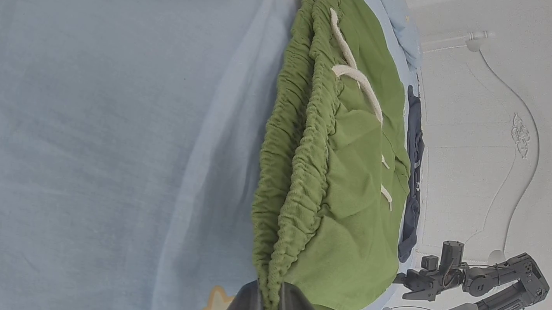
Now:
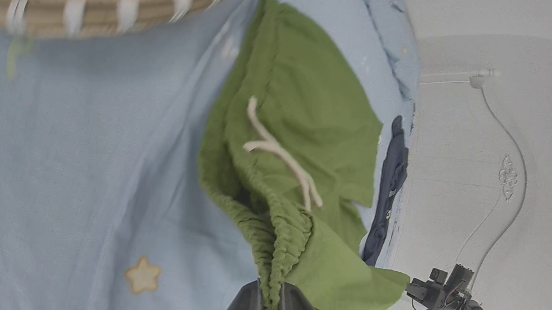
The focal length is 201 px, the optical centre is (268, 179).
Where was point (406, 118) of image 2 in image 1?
[415, 88]
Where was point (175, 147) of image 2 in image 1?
[254, 100]
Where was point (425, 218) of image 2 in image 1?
[447, 186]
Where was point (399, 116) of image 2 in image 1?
[410, 86]
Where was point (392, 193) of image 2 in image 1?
[416, 165]
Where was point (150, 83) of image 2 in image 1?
[209, 1]
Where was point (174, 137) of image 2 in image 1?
[251, 83]
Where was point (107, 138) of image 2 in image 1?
[144, 77]
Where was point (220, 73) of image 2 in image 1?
[287, 11]
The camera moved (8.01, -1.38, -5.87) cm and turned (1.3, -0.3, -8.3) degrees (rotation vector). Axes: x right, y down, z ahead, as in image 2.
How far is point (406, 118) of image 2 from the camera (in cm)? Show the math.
Same point in image 1: (415, 88)
Lens distortion: too large to triangulate
Depth: about 87.7 cm
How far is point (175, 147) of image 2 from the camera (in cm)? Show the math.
Same point in image 1: (254, 100)
Lens distortion: too large to triangulate
Depth: about 16.6 cm
